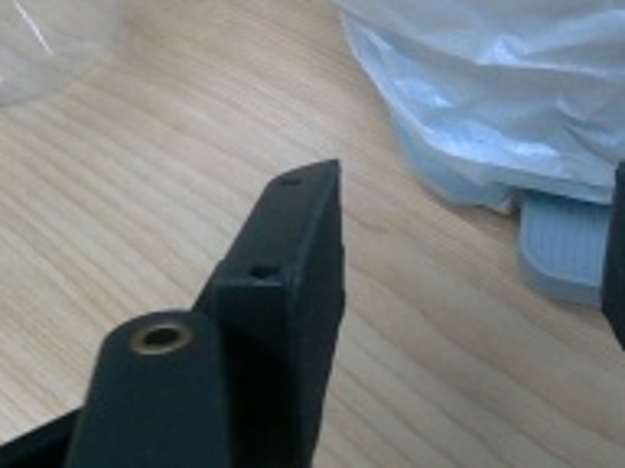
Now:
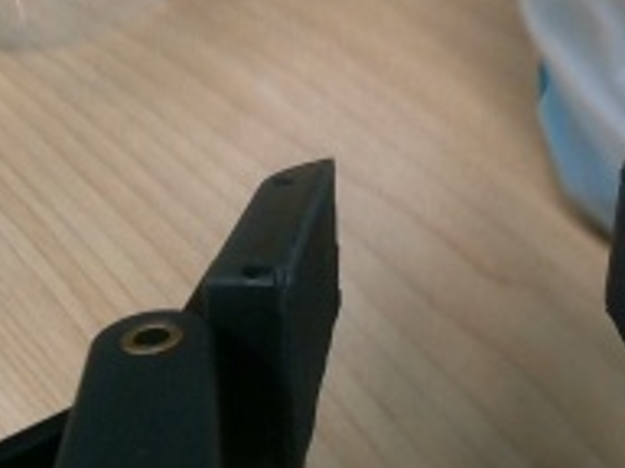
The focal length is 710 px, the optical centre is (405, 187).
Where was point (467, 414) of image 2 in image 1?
[357, 324]
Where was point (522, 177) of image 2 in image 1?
[394, 153]
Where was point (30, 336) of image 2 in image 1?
[40, 311]
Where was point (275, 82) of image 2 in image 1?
[203, 106]
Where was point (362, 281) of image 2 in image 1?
hidden
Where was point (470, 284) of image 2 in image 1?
[357, 235]
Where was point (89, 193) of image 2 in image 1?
[70, 206]
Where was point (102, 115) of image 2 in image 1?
[73, 147]
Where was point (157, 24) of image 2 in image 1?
[108, 72]
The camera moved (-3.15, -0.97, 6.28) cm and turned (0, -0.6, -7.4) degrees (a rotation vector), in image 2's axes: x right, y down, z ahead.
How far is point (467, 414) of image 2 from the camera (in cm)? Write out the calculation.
In image 1: (357, 324)
Lens distortion: small
With the camera's turn undone = (357, 324) rotated by (0, 0.6, 7.4) degrees = (347, 317)
Shift in x = 347 - 467 = -120 px
Pixels from centre = 347 - 405 = -58 px
Depth = (focal length · move right - pixels from centre · move ahead) / shift = (710 · (-3.15) - (-58) · 6.28) / (-120) = (-2236.5 - (-364.24)) / (-120) = -1872.26 / (-120) = 15.6 cm
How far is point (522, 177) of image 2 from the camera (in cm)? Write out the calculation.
In image 1: (394, 153)
Lens distortion: small
With the camera's turn undone = (394, 153) rotated by (0, 0.6, 7.4) degrees = (406, 152)
Shift in x = 406 - 522 = -116 px
Pixels from centre = 406 - 405 = 1 px
Depth = (focal length · move right - pixels from centre · move ahead) / shift = (710 · (-3.15) - 1 · 6.28) / (-116) = (-2236.5 - 6.28) / (-116) = -2242.78 / (-116) = 19.3 cm
